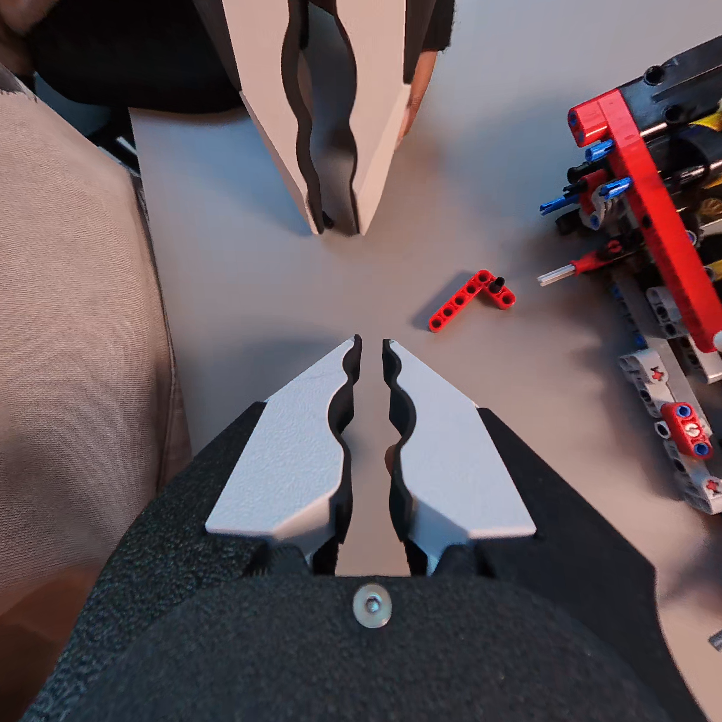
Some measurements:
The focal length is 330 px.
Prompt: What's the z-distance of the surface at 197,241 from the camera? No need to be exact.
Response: 8 inches.

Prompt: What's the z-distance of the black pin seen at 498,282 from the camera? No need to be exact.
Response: 6 inches.

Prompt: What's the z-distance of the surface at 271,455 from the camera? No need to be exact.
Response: 3 inches.

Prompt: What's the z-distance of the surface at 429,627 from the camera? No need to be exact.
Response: 2 inches.

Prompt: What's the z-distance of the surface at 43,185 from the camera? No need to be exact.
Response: 7 inches.

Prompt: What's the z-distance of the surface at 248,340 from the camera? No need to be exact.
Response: 8 inches.

